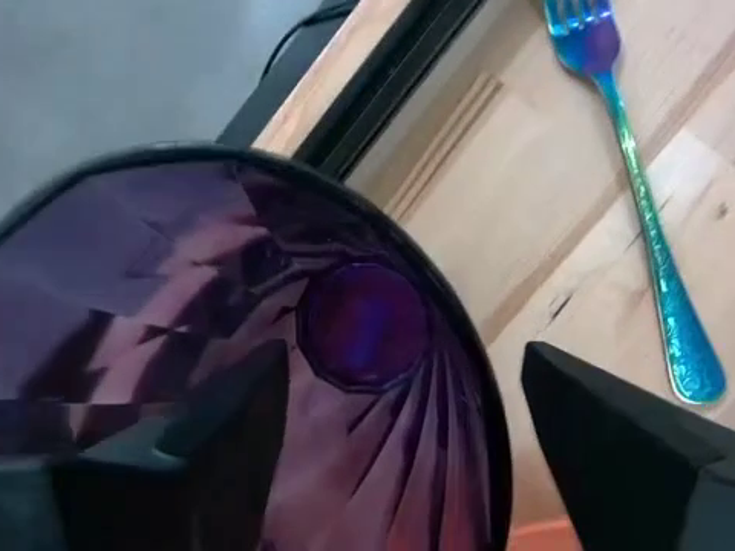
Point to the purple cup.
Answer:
(187, 337)

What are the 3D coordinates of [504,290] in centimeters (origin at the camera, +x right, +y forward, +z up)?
(5.8, 20.8, -0.6)

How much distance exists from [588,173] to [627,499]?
15.8cm

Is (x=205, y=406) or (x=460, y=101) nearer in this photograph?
(x=205, y=406)

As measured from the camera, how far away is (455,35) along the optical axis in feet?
0.672

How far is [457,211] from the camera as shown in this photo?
0.691 feet

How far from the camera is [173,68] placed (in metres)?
1.047

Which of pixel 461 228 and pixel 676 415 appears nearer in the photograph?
pixel 676 415

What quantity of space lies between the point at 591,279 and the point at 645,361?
0.131 feet

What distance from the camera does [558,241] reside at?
20.4cm

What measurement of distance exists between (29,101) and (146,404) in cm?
131.0

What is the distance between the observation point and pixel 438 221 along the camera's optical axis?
0.696 feet

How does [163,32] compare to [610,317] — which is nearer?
[610,317]

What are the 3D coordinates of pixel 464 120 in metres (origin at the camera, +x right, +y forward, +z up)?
(0.041, 0.208, 0.065)

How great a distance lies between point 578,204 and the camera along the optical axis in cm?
20.2

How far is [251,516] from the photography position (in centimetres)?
8.4

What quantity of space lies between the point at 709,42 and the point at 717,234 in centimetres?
7.5

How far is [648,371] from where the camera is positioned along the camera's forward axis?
0.654 feet
